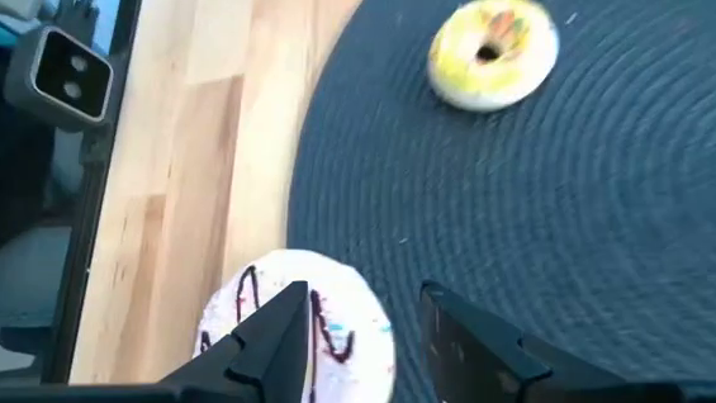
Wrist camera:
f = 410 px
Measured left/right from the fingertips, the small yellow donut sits 5.4 cm to the right.
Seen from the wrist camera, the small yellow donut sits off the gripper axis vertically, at 6.7 cm up.
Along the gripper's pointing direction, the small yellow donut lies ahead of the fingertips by 8.0 cm.
